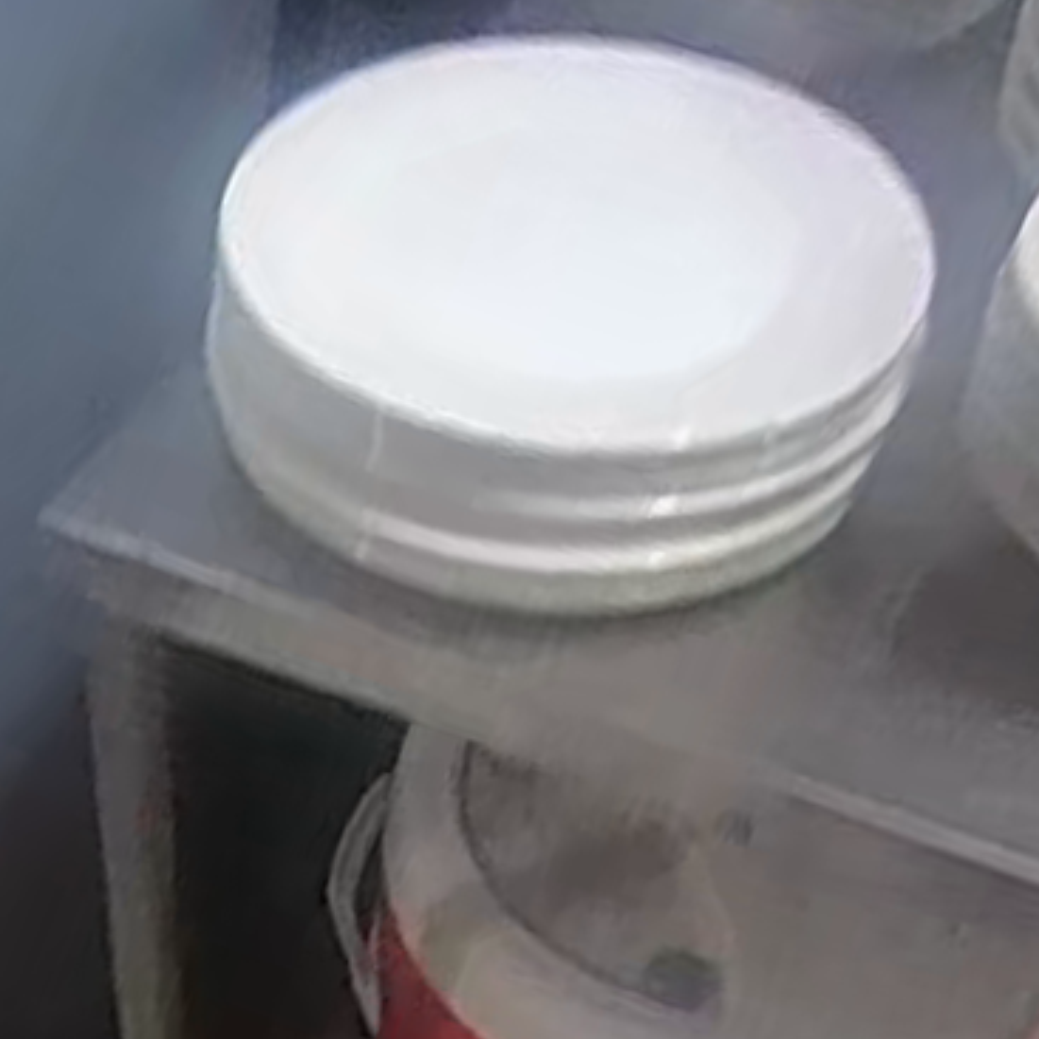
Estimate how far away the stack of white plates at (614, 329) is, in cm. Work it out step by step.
Edge pixels: (205, 329), (927, 329)
Real size ≈ 21.1 cm
Size in the image = 927 - 205 = 722 px
Focal length ≈ 2050 px
Distance = focal length × real size / size in the image = 2050 × 21.1 / 722 = 59.9 cm
